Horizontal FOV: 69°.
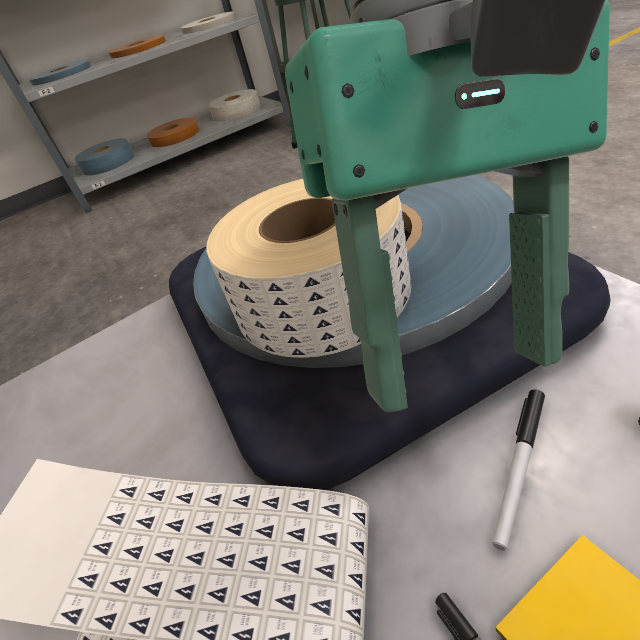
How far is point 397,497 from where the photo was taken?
1.208 feet

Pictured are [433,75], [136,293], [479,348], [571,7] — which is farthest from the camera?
[136,293]

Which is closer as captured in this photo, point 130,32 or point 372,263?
point 372,263

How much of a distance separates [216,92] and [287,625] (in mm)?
2983

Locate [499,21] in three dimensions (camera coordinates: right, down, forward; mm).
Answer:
(37, -62, 97)

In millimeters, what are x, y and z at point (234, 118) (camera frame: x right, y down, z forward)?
(-466, -1098, 2539)

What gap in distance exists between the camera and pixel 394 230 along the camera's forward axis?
0.391 m

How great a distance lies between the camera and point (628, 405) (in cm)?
38.3

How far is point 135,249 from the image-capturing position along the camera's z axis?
1.857m

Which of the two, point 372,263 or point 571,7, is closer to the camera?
point 571,7

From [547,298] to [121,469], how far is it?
1.355ft

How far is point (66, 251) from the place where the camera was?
1.997 m

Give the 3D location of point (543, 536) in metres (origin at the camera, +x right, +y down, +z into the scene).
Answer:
(0.155, 0.150, 0.323)

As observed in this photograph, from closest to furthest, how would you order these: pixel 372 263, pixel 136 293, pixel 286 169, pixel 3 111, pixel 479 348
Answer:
1. pixel 372 263
2. pixel 479 348
3. pixel 136 293
4. pixel 286 169
5. pixel 3 111

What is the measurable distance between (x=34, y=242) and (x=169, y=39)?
1184 millimetres

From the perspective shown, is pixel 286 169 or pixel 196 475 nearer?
pixel 196 475

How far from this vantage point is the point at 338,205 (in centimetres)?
18.3

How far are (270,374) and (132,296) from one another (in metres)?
1.279

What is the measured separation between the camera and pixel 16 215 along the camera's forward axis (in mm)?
2517

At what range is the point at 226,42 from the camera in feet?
8.760

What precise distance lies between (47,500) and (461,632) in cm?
29.8

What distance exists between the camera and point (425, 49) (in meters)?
0.147

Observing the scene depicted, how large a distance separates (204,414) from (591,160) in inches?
64.59
